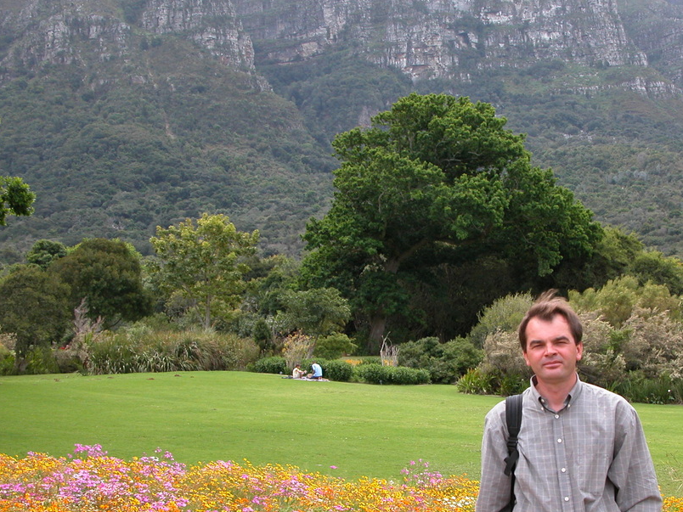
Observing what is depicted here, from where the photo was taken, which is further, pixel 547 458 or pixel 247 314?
pixel 247 314

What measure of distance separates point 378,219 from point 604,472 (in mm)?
30549

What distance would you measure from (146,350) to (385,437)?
13958 millimetres

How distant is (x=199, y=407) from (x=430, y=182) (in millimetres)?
21412

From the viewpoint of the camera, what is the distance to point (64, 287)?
1089 inches

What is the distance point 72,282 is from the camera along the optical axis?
3383cm

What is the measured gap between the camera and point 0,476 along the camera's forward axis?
5994mm

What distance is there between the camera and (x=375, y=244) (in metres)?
32.4

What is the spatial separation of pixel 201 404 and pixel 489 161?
23.8 meters

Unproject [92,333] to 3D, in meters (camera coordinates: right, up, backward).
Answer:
(-8.57, -2.66, -26.09)

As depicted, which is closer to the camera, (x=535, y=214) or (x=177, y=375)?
(x=177, y=375)

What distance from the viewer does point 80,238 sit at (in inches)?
2676

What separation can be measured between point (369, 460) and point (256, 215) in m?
70.9

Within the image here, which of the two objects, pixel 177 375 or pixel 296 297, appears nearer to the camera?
pixel 177 375

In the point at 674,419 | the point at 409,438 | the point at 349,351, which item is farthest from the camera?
the point at 349,351

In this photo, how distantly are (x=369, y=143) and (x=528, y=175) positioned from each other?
779 centimetres

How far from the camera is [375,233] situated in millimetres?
33909

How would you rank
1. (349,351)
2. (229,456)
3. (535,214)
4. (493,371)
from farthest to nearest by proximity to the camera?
1. (535,214)
2. (349,351)
3. (493,371)
4. (229,456)

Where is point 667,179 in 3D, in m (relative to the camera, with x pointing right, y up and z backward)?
(29.43, 6.91, -68.29)

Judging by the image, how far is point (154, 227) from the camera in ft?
243

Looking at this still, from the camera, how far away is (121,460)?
6734 mm

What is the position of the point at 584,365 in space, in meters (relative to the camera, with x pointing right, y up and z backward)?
(5.49, -2.47, -17.01)

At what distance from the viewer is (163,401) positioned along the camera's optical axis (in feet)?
45.5
